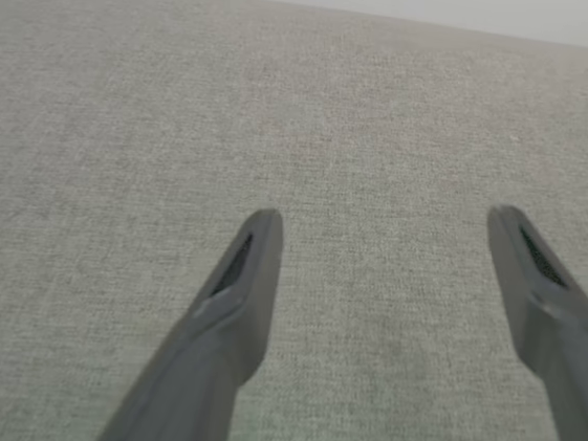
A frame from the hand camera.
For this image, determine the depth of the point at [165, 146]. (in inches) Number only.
9.3
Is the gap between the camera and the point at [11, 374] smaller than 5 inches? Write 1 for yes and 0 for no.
0
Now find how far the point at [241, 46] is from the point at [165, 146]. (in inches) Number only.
4.0
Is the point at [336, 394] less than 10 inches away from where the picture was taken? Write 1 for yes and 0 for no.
1
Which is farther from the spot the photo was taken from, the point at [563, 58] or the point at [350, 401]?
point at [563, 58]
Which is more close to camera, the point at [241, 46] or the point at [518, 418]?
point at [518, 418]
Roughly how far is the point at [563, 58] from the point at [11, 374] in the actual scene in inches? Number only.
13.4
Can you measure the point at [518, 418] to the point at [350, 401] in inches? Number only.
2.0
